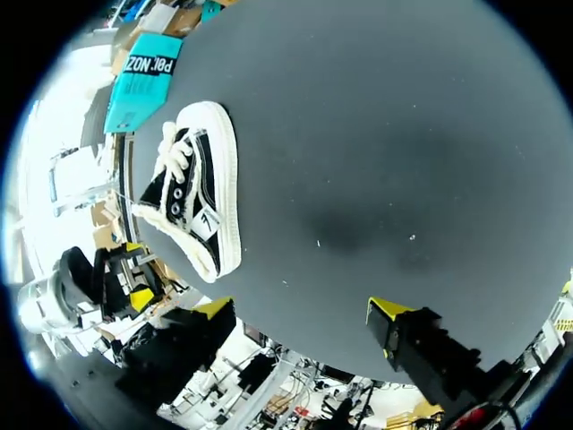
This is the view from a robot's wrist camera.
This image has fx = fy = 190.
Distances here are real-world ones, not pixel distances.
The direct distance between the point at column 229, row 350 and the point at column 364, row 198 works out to 296.5 centimetres.
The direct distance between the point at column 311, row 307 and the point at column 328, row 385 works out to 112.6 centimetres.
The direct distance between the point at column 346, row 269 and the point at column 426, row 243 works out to 8.9 centimetres.
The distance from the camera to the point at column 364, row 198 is 16.7 centimetres.
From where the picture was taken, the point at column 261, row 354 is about 124.2 centimetres away.
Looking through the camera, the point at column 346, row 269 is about 19.4 centimetres away.
